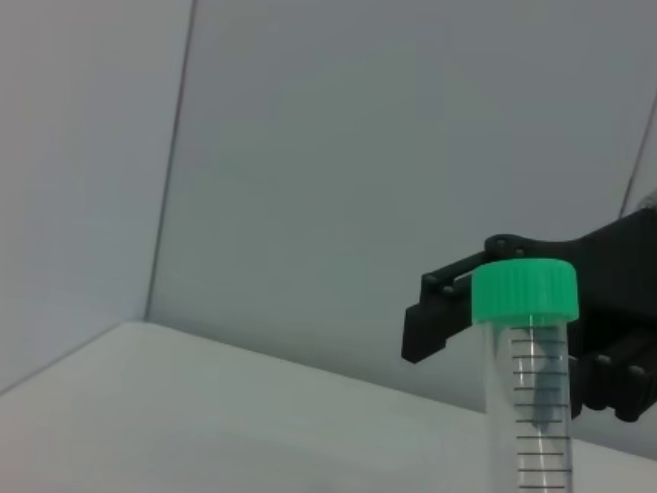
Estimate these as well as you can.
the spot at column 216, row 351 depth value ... 0.823 m
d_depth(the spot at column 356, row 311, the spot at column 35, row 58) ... 0.237 m
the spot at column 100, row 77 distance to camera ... 0.663 m
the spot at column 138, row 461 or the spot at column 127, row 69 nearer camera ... The spot at column 138, row 461
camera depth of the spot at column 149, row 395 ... 0.704 m
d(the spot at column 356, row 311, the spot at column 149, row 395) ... 0.204 m
